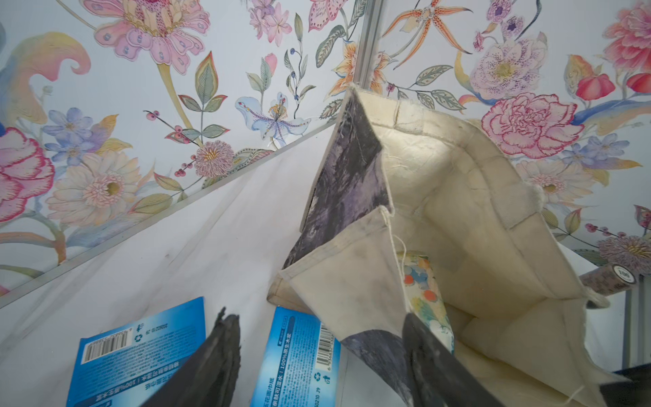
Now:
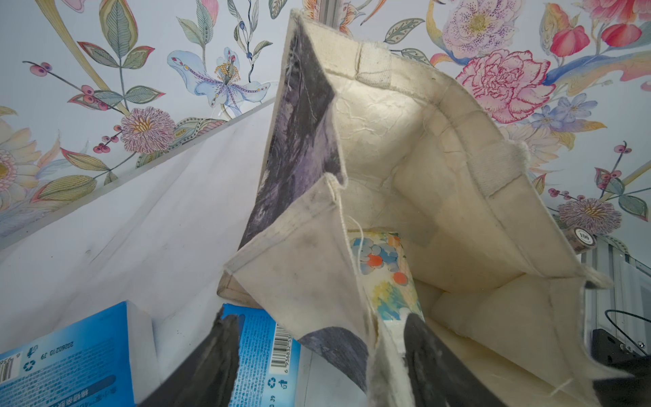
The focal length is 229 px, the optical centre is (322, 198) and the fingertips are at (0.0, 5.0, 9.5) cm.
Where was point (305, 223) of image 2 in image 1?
[358, 240]
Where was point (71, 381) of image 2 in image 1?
[167, 353]
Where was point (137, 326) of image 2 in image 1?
[210, 316]
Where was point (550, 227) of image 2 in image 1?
[559, 256]
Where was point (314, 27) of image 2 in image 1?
[364, 94]
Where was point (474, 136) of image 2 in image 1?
[497, 176]
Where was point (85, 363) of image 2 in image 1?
[176, 341]
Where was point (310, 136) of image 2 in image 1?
[359, 174]
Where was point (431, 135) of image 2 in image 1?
[459, 173]
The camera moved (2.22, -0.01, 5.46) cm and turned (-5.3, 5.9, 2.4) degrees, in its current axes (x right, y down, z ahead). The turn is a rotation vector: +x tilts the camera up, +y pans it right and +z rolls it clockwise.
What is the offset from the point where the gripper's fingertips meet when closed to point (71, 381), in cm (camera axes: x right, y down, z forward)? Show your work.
In image 1: (167, 353)
Lens distortion: small
Without the rotation = (167, 353) rotated by (5.3, -5.9, -2.4) degrees = (147, 341)
Shift in x = 147 − 71 = 76 px
Pixels from centre = 147 − 322 = -175 px
Depth = (focal length × move right − pixels from centre × move ahead) / shift = (229 × 2.22 − (-175) × 5.46) / 76 = (508.38 − (-955.5)) / 76 = 1463.88 / 76 = 19.3 cm
Right of the camera ≈ -21.2 cm
Down from the camera ≈ 14.5 cm
Offset = (right, down, depth) − fingertips = (-21.2, 14.5, 19.3) − (0.0, 5.0, 9.5) = (-21.2, 9.5, 9.8) cm
If I closed now, would that point be between the fingertips? no
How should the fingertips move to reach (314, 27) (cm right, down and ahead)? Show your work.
In image 1: (364, 94)
Lens distortion: small
Without the rotation = (364, 94) rotated by (5.3, -5.9, -2.4) degrees = (336, 68)
Shift in y = 68 − 27 = 41 px
Pixels from centre = 68 − 198 = -130 px
Depth = (focal length × move down − pixels from centre × move ahead) / shift = (229 × (-0.01) − (-130) × 5.46) / 41 = (-2.29 − (-709.8)) / 41 = 707.51 / 41 = 17.3 cm
Right of the camera ≈ -0.6 cm
Down from the camera ≈ -12.1 cm
Offset = (right, down, depth) − fingertips = (-0.6, -12.1, 17.3) − (0.0, 5.0, 9.5) = (-0.6, -17.1, 7.8) cm
If I closed now, would that point be between the fingertips? no
